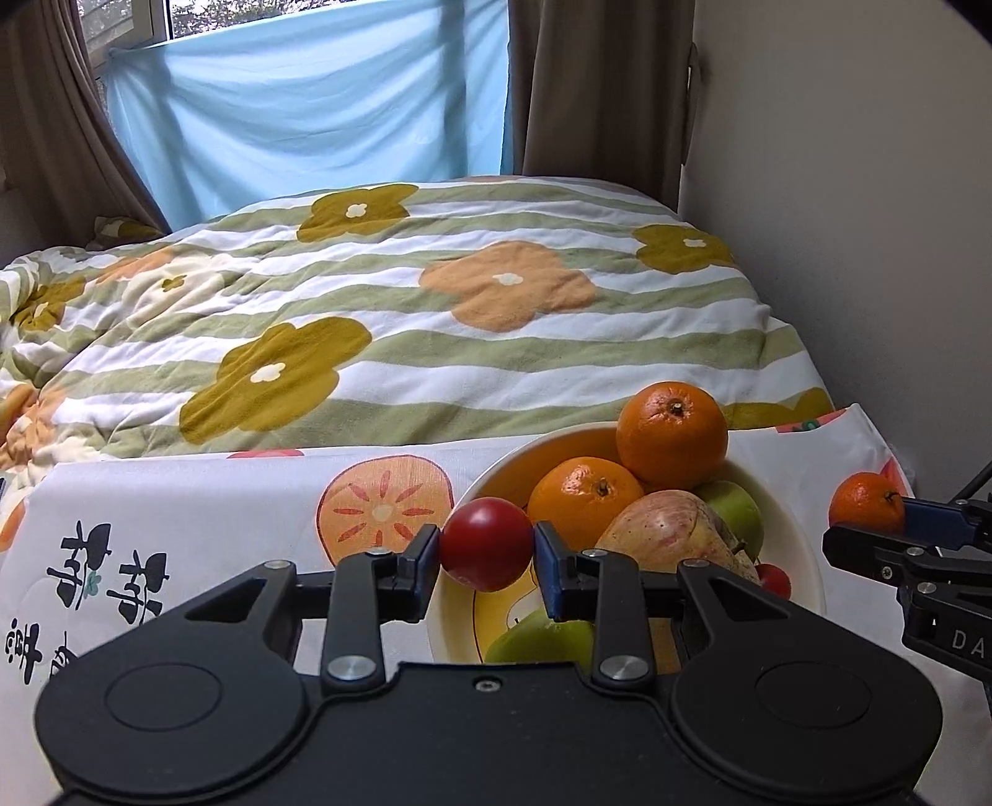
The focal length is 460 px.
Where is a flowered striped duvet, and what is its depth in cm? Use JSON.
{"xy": [434, 298], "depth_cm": 71.4}
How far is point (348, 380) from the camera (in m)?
0.575
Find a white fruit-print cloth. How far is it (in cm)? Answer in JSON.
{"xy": [186, 515], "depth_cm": 25.4}
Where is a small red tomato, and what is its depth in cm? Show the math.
Pixel: (487, 543)
Endpoints: (466, 585), (508, 501)
Span in pixels = sqrt((508 - 466)**2 + (585 - 501)**2) = 94 px
Actual span ~ 3.0 cm
Depth = focal length * actual span / span in pixels = 460 * 3.0 / 94 = 14.7 cm
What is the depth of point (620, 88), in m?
1.003
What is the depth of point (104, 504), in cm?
25.4
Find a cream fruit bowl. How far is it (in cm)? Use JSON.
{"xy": [806, 558], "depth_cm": 19.6}
